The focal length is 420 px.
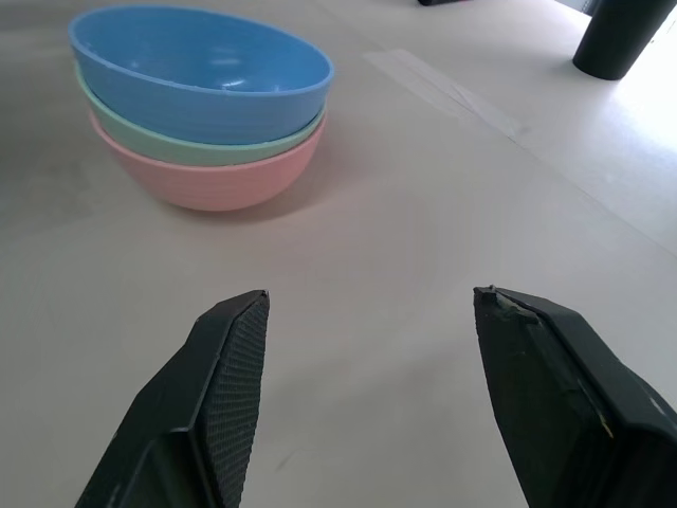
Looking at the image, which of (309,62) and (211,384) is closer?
(211,384)

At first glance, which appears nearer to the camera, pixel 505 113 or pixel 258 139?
pixel 258 139

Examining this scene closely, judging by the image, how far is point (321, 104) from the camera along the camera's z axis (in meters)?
0.221

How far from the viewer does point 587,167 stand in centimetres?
33.6

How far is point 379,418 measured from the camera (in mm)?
152

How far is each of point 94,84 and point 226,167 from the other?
0.072 m

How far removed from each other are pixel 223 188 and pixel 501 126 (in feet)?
0.863

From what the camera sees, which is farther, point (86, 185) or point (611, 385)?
point (86, 185)

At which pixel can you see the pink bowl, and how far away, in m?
(213, 179), 0.205 m

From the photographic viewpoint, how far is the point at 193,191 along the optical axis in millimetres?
211

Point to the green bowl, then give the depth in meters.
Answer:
[193,153], 0.194 meters

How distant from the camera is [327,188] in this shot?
27.4 centimetres

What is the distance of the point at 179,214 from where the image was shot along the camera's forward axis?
0.795ft

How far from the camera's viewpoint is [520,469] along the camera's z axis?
7.4cm

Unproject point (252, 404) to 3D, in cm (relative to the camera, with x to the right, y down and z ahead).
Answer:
(-1.6, 3.0, 8.3)

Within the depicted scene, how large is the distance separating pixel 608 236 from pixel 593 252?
0.081ft

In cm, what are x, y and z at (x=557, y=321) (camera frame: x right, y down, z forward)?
(3.9, 1.2, 7.3)

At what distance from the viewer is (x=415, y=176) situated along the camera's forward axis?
0.974ft

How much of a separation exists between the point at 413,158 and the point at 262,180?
0.139 m
